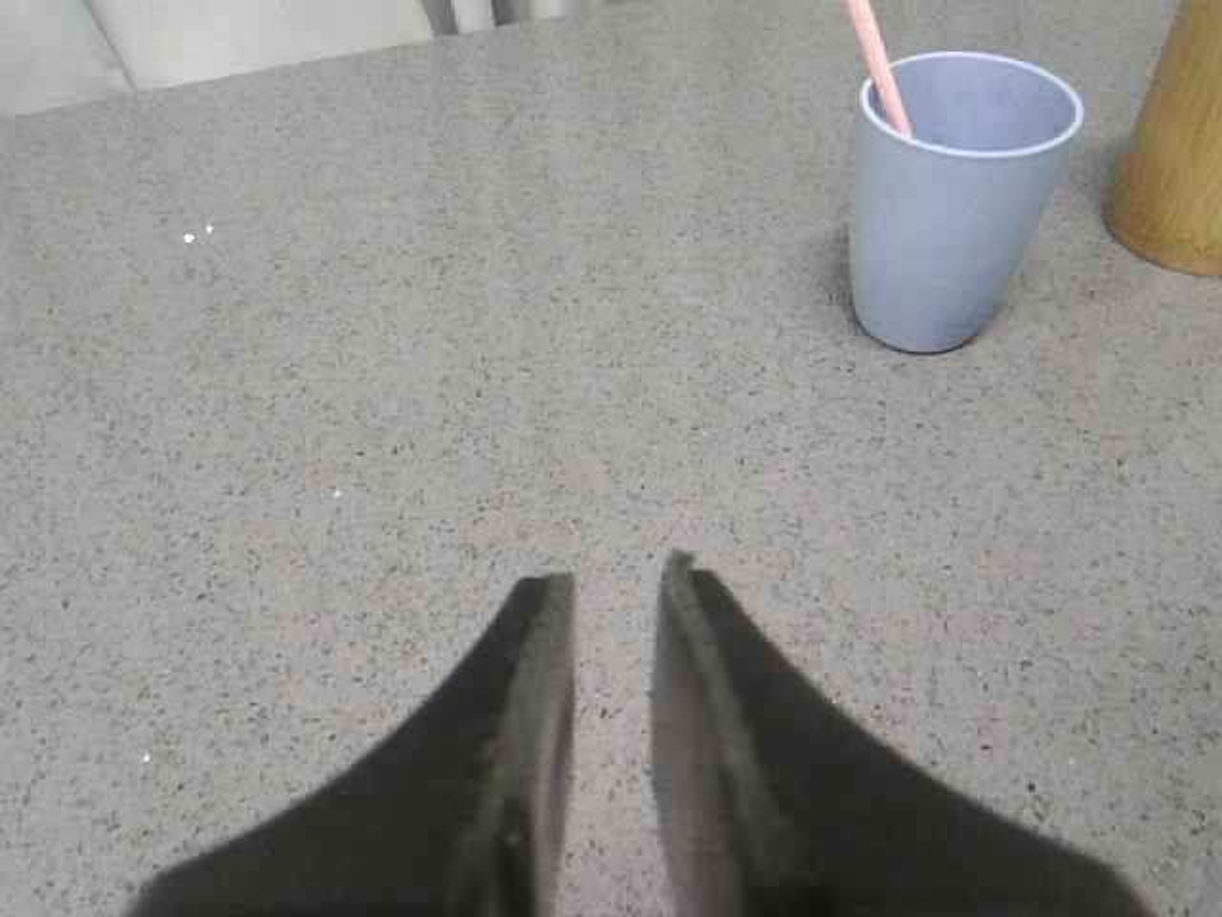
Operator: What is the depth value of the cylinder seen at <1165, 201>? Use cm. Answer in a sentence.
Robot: From the lens, the cylinder seen at <1165, 201> is about 42.4 cm away.
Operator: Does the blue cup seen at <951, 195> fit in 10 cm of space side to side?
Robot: yes
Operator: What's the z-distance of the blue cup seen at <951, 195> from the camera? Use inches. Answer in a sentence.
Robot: The camera sees the blue cup seen at <951, 195> at a depth of 13.2 in.
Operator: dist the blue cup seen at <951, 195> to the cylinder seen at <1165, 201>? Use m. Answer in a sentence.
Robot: A string stretched from the blue cup seen at <951, 195> to the cylinder seen at <1165, 201> would measure 0.156 m.
